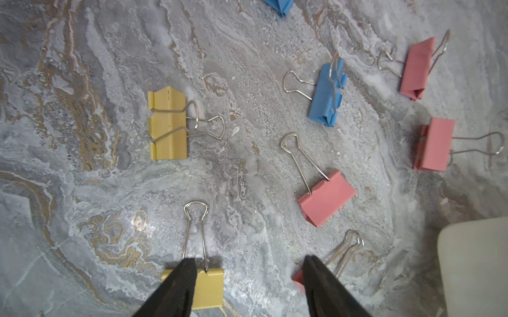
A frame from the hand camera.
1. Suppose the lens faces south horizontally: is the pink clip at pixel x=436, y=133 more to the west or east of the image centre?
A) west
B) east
A
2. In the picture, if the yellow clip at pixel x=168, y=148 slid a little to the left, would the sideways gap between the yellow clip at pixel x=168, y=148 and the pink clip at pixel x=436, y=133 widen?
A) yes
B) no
A
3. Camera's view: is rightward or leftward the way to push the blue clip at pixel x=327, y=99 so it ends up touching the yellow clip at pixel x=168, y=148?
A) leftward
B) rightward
A
